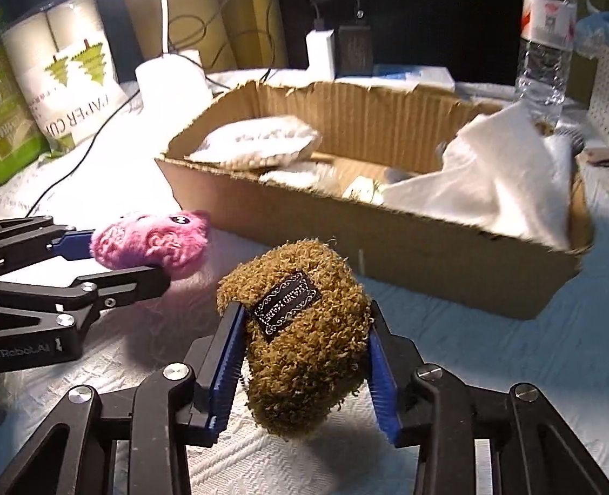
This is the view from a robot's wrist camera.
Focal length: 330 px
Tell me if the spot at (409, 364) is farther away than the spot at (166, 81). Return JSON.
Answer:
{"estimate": false}
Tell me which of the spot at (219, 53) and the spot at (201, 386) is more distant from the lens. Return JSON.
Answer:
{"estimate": "spot at (219, 53)"}
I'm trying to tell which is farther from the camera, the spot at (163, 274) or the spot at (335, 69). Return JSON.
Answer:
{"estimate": "spot at (335, 69)"}
